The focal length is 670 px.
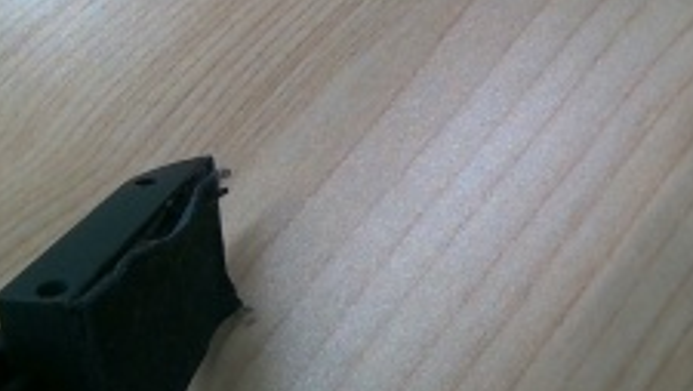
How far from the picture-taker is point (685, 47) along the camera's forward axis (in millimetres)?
115

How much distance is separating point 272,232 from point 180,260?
2.9cm

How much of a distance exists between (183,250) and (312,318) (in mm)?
28

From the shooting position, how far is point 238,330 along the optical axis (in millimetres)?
102

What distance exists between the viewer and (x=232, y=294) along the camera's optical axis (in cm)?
10.3

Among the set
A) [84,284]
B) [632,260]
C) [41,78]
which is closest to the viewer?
[84,284]

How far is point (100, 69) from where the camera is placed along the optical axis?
12.6cm

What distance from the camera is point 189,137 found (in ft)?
0.387

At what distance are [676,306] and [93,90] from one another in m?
0.104

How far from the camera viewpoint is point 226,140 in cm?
11.7

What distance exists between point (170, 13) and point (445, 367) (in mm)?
83

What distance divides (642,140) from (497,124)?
25mm

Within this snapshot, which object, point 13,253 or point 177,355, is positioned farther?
point 13,253

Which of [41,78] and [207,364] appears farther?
[41,78]

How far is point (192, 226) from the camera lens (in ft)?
0.271

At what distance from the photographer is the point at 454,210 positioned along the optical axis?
0.106 metres

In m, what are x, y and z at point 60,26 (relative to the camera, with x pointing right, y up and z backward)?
(-0.053, 0.032, -0.132)

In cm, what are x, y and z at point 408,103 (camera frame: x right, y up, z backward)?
(1.1, 1.6, -11.6)

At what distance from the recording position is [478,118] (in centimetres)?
11.3

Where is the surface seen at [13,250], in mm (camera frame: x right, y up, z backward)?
(-52, -9, -112)

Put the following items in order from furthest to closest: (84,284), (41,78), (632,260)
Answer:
(41,78) → (632,260) → (84,284)

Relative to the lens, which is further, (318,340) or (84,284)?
(318,340)

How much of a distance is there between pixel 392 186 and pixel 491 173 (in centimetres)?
1.6
